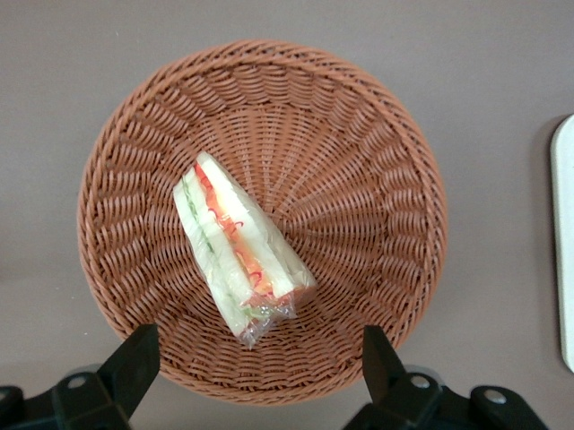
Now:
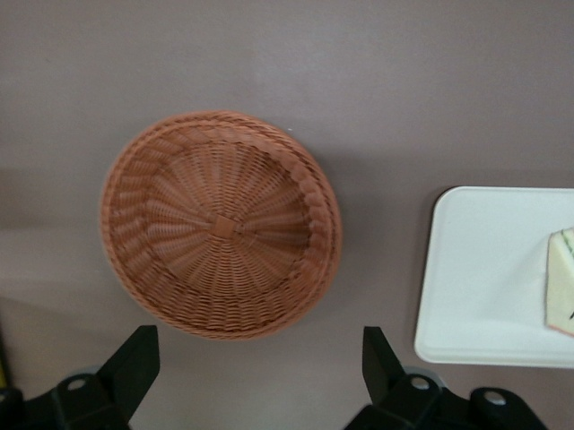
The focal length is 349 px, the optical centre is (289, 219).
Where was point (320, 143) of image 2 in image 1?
hidden
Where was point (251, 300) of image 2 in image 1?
[316, 334]
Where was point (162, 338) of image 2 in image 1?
[190, 420]
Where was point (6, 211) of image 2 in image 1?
out of view
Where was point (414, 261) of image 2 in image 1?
[536, 232]
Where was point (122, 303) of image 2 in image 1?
hidden
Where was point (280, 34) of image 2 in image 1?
out of view
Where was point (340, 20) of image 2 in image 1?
out of view
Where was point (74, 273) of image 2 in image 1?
[51, 342]
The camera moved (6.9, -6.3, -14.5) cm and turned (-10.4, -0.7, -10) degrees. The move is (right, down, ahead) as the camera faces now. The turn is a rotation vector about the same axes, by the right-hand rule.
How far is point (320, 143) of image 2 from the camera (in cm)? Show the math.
Match in image 1: hidden, so can't triangulate
Depth ≈ 43.1 cm
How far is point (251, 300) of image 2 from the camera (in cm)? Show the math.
Match in image 1: (316, 334)
Lens distortion: small
Corrected for the turn = (316, 334) rotated by (10.4, 0.7, 10) degrees = (305, 271)
Shift in x = 305 - 251 = 54 px
Pixels from centre = 305 - 289 = 16 px
Depth = (focal length * move right - pixels from centre * move ahead) / shift = (349 * 6.9 - 16 * (-14.5)) / 54 = (2408.1 - (-232)) / 54 = 2640.1 / 54 = 48.9 cm
